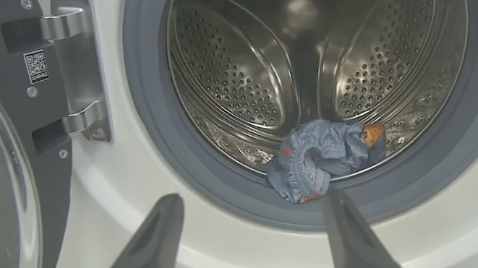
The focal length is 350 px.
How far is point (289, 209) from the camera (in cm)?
38.1
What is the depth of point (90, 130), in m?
0.321
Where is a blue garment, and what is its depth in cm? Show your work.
Pixel: (325, 152)
Endpoints: (272, 184), (364, 128)
Span in pixels = √((364 − 272)² + (184 − 128)²) = 108 px
Physical span ≈ 13.0 cm
Depth = focal length × physical span / span in pixels = 350 × 13.0 / 108 = 42.1 cm
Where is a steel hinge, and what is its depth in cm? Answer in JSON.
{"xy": [69, 29], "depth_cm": 26.1}
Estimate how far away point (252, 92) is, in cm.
65.5
